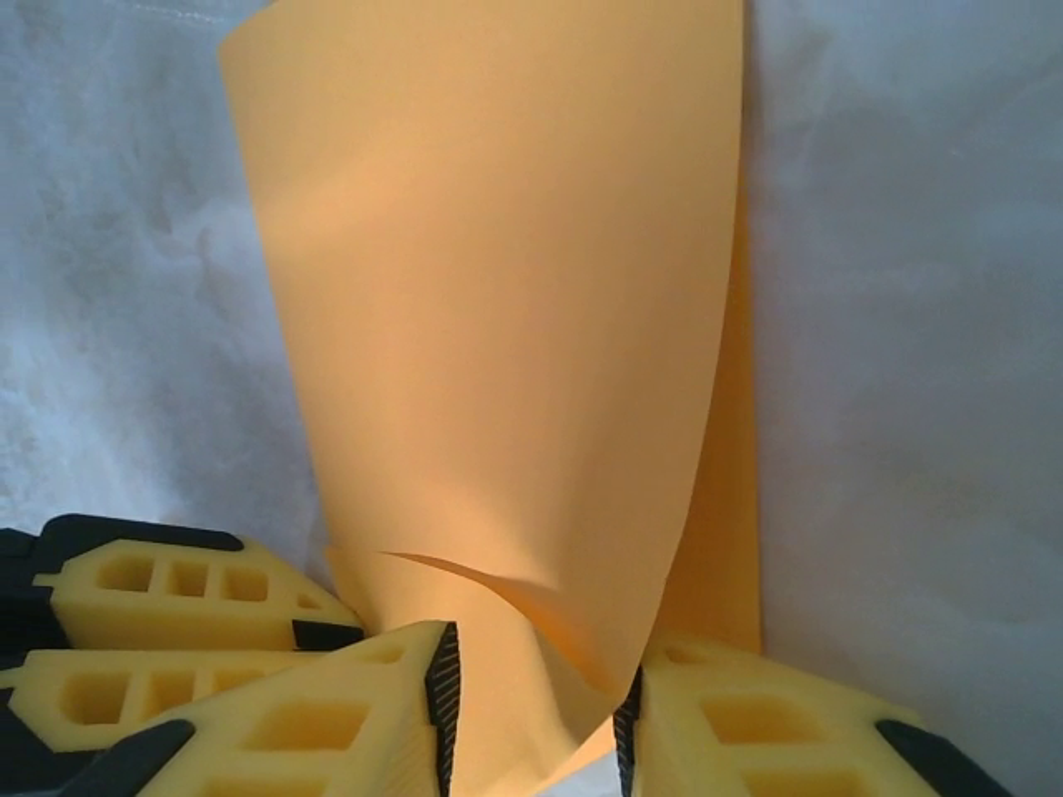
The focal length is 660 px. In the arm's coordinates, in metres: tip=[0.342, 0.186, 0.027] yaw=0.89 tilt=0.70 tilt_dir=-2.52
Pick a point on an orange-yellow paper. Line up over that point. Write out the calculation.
Orange-yellow paper: at (492, 183)
Where the gripper would land: (591, 609)
Offset right in the picture ≈ -0.019 m
Offset up in the picture ≈ 0.065 m
Picture right, in the arm's axes = (cos(yaw), sin(yaw)) = (cos(0.89), sin(0.89)) = (0.629, 0.777)
Picture up, in the arm's axes = (-sin(yaw), cos(yaw)) = (-0.777, 0.629)
Move = offset right × picture right + offset up × picture up = -0.019 × (0.629, 0.777) + 0.065 × (-0.777, 0.629) = (-0.062, 0.026) m
Goal = tip + move = (0.342, 0.186) + (-0.062, 0.026) = (0.280, 0.212) m
Distance to move = √((-0.062)² + 0.026²) = 0.067 m
Lined up before the move (within 0.02 m)? 0.067 ≥ 0.02, so no
